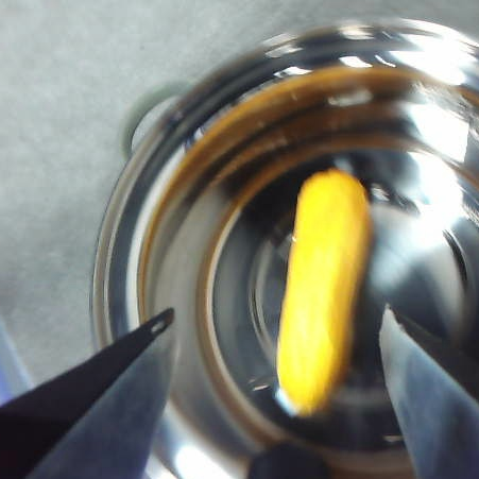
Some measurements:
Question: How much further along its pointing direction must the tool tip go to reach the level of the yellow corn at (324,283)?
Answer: about 11.3 cm

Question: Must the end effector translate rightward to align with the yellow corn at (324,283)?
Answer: yes

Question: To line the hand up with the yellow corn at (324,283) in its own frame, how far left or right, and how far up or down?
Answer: right 2.4 cm, then down 4.8 cm

